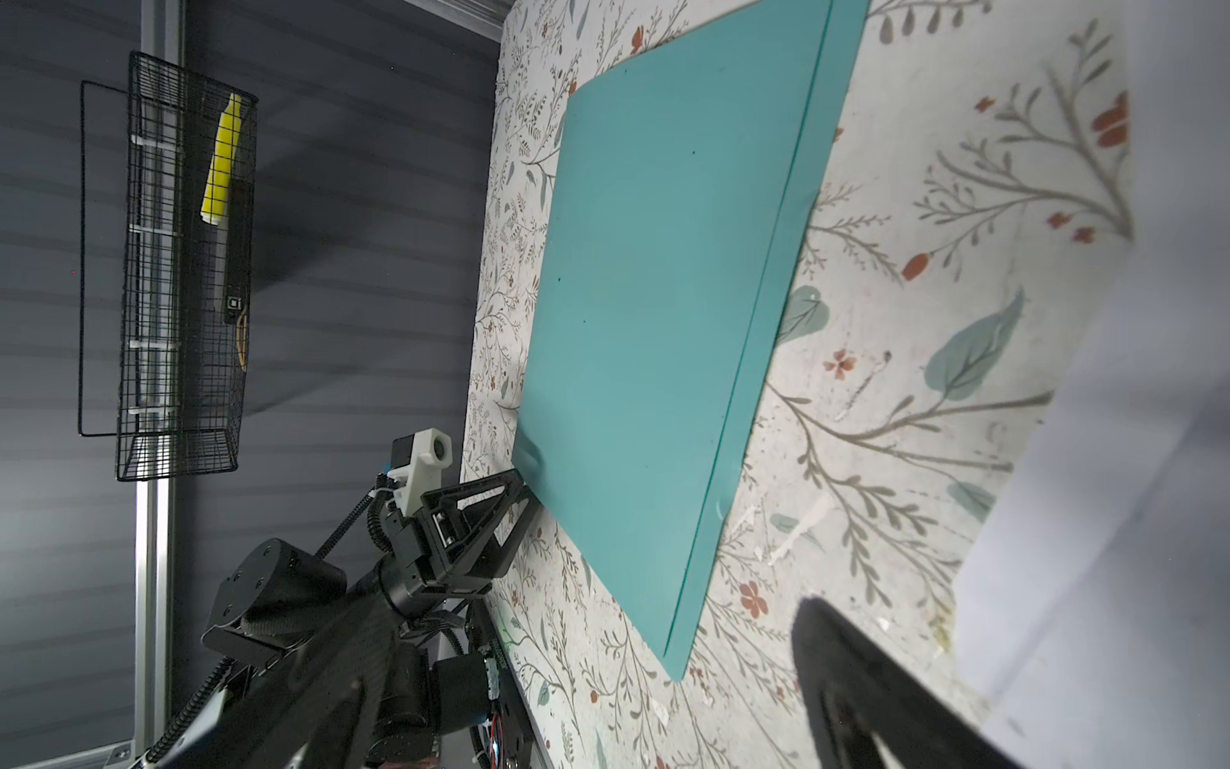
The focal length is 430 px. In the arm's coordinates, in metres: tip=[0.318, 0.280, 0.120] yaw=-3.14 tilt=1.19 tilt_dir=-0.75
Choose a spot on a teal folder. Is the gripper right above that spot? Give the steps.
Teal folder: at (698, 134)
Spot straight below the gripper: (868, 568)
Error right in the picture ~ -0.058 m
Error up in the picture ~ 0.198 m
Picture right, in the arm's axes = (cos(yaw), sin(yaw)) = (cos(-3.14), sin(-3.14)) = (-1.000, -0.002)
Picture up, in the arm's axes = (-sin(yaw), cos(yaw)) = (0.002, -1.000)
Move = error right * picture right + error up * picture up = -0.058 * (-1.000, -0.002) + 0.198 * (0.002, -1.000) = (0.058, -0.198) m
Goal = tip + move = (0.318, 0.280) + (0.058, -0.198) = (0.376, 0.082) m
Length of the move = sqrt(0.058**2 + (-0.198)**2) = 0.206 m
Lined up (within 0.02 m)? 0.206 >= 0.02, so no
